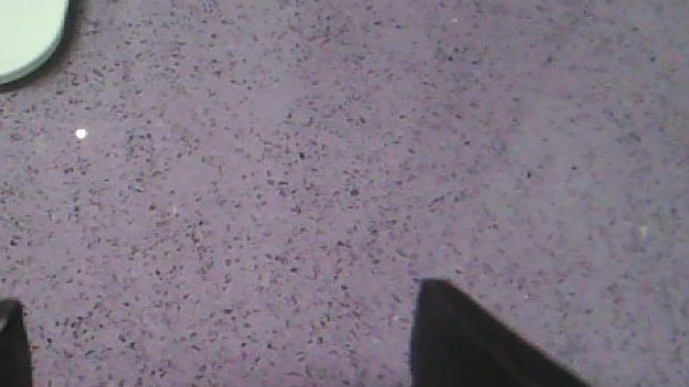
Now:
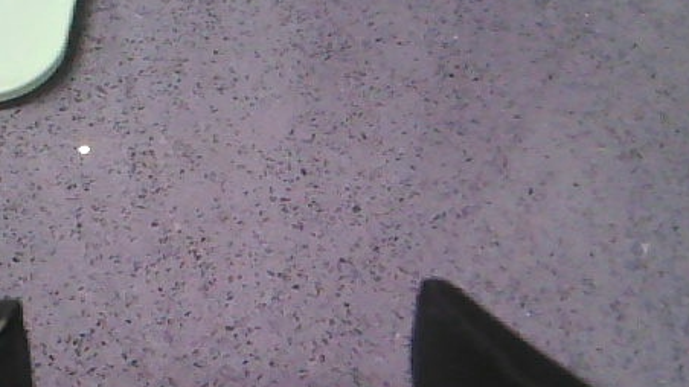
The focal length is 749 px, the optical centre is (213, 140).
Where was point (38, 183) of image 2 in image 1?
[36, 167]
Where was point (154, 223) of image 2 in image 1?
[152, 206]
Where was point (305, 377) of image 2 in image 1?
[303, 359]
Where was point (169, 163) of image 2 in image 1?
[167, 147]
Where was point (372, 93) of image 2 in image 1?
[371, 77]
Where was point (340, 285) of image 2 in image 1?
[338, 268]
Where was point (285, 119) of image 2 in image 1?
[283, 103]
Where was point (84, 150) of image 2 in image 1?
[81, 133]
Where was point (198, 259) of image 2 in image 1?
[196, 242]
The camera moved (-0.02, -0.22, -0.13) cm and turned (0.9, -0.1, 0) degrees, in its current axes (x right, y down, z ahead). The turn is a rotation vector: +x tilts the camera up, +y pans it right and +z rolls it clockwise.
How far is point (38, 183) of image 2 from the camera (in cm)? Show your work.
In image 1: (36, 167)
Lens distortion: small
With the camera's turn undone = (36, 167) rotated by (-0.9, 0.1, 0) degrees = (37, 179)
Shift in y = 179 − 183 = -4 px, too small to triangulate
Estimated depth ≈ 31.0 cm
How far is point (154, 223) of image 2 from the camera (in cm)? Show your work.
In image 1: (152, 206)
Lens distortion: small
With the camera's turn undone = (152, 206) rotated by (-0.9, 0.1, 0) degrees = (153, 218)
Shift in y = 218 − 223 = -5 px, too small to triangulate
Estimated depth ≈ 30.0 cm
